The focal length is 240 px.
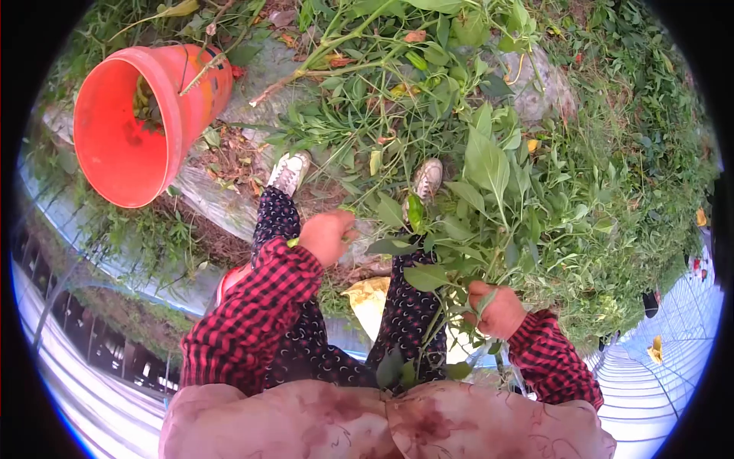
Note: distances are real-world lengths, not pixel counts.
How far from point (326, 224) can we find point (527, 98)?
0.676 m

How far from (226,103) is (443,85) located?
593 mm

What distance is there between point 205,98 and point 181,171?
0.449 m

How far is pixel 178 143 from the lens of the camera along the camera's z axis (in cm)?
26.4

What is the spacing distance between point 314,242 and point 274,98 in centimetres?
43.4

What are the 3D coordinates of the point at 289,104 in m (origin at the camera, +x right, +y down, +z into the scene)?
(-0.206, -0.323, 0.513)

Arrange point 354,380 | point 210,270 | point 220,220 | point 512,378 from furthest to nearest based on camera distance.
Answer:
point 210,270 → point 220,220 → point 512,378 → point 354,380

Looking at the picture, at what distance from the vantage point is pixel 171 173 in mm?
286

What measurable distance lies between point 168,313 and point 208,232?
4.972 ft

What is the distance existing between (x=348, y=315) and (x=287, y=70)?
113.5 cm

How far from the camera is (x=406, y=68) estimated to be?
1.581 ft

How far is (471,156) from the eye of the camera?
0.329 meters

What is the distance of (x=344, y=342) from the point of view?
1243 millimetres

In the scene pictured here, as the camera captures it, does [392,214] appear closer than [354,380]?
No

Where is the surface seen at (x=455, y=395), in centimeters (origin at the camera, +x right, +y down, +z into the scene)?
(8.8, 17.1, 19.0)

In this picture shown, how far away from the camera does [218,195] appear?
709 millimetres

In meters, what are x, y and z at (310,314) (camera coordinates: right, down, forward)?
(-0.119, 0.167, 0.442)

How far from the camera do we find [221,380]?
6.73 inches

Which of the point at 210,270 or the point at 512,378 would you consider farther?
the point at 210,270

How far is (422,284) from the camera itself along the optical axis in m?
0.442

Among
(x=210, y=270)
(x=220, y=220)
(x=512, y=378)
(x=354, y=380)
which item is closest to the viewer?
(x=354, y=380)

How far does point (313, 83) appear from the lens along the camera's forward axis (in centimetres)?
49.3
